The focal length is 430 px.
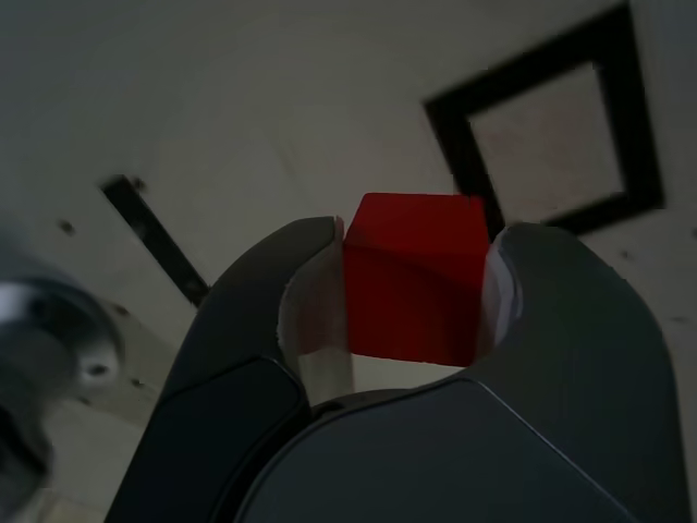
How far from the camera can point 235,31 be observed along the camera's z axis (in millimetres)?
207

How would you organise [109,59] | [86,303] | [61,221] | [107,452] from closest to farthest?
[109,59]
[61,221]
[86,303]
[107,452]

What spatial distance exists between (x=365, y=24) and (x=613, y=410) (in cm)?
19.7

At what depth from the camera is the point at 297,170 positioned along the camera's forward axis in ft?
0.781

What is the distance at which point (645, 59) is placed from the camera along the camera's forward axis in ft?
0.641

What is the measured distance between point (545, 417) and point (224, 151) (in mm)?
219

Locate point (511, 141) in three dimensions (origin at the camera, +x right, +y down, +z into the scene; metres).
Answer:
(0.086, -0.063, 0.219)

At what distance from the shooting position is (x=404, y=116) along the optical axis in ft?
0.716

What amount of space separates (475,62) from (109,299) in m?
0.276

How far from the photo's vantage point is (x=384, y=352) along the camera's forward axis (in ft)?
0.391

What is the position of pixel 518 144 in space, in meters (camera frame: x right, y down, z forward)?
(0.090, -0.061, 0.219)

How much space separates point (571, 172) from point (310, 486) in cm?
22.3

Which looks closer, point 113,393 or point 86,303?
point 86,303

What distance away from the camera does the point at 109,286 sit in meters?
0.292

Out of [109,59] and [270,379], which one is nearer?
[270,379]

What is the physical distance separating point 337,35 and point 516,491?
0.679 feet

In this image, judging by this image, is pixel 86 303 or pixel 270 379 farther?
pixel 86 303

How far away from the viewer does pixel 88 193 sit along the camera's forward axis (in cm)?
25.9

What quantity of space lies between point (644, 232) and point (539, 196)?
63 mm

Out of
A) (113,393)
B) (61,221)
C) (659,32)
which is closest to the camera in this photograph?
(659,32)

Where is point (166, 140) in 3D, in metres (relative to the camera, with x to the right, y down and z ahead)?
(-0.101, -0.069, 0.238)

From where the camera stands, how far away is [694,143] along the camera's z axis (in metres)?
0.210

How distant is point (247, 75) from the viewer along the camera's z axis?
0.217 meters
